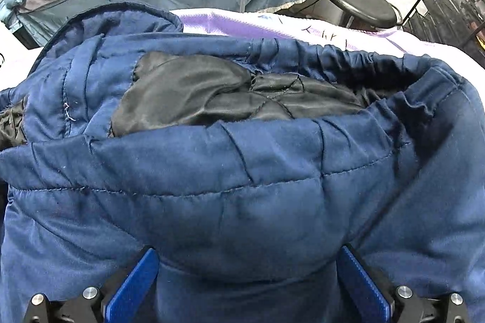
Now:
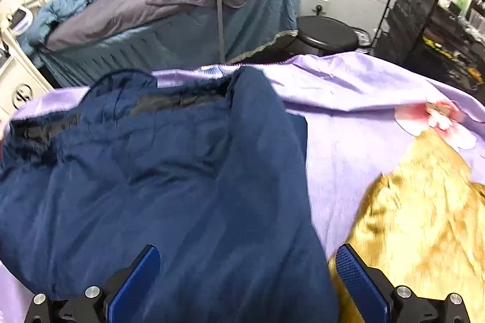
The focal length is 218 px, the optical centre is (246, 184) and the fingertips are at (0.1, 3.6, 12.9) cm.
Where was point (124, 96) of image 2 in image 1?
[106, 52]
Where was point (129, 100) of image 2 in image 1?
[119, 63]
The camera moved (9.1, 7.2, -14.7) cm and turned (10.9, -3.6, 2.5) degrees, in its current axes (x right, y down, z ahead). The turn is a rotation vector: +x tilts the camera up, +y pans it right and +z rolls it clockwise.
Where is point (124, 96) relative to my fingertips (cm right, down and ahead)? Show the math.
In image 1: (106, 52)
Lens distortion: too large to triangulate
Depth by eye ≈ 24.7 cm
Right of the camera ≈ -16.7 cm
Down from the camera ≈ -12.0 cm
From the fingertips = (right, down, depth) - fingertips = (-16.7, -12.0, 24.7) - (0.1, 3.6, 12.9) = (-16.8, -15.6, 11.8) cm
Would closing now pinch that exact spot? no
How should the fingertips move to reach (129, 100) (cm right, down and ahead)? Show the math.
In image 1: (119, 63)
Lens distortion: too large to triangulate
Depth by eye ≈ 24.3 cm
Right of the camera ≈ -15.3 cm
Down from the camera ≈ -11.0 cm
From the fingertips = (right, down, depth) - fingertips = (-15.3, -11.0, 24.3) - (0.1, 3.6, 12.9) = (-15.4, -14.6, 11.4) cm
Would closing now pinch that exact spot? no
